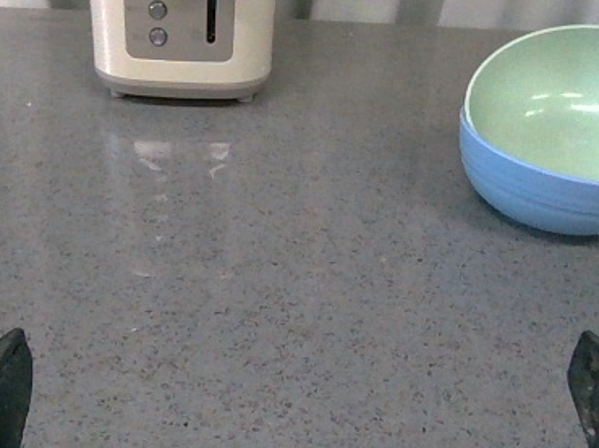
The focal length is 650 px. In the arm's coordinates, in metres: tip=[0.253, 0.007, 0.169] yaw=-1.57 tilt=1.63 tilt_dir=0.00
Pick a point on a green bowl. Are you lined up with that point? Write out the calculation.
Green bowl: at (588, 102)
Going straight down, the gripper lands: below the picture
Offset right in the picture ~ 0.236 m
Offset up in the picture ~ 0.342 m
Picture right, in the arm's axes = (cos(yaw), sin(yaw)) = (cos(-1.57), sin(-1.57)) = (0.001, -1.000)
Picture up, in the arm's axes = (-sin(yaw), cos(yaw)) = (1.000, 0.001)
Move = offset right * picture right + offset up * picture up = 0.236 * (0.001, -1.000) + 0.342 * (1.000, 0.001) = (0.342, -0.236) m
New position = tip + move = (0.253, 0.007) + (0.342, -0.236) = (0.595, -0.229) m
Distance to move = sqrt(0.342**2 + (-0.236)**2) = 0.416 m
Lined up (within 0.02 m)? 0.416 >= 0.02, so no
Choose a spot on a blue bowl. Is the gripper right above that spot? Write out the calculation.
Blue bowl: at (543, 199)
Going straight down, the gripper lands: below the picture
Offset right in the picture ~ 0.171 m
Offset up in the picture ~ 0.249 m
Picture right, in the arm's axes = (cos(yaw), sin(yaw)) = (cos(-1.57), sin(-1.57)) = (0.001, -1.000)
Picture up, in the arm's axes = (-sin(yaw), cos(yaw)) = (1.000, 0.001)
Move = offset right * picture right + offset up * picture up = 0.171 * (0.001, -1.000) + 0.249 * (1.000, 0.001) = (0.249, -0.171) m
New position = tip + move = (0.253, 0.007) + (0.249, -0.171) = (0.502, -0.164) m
Distance to move = sqrt(0.249**2 + (-0.171)**2) = 0.302 m
Lined up (within 0.02 m)? 0.302 >= 0.02, so no
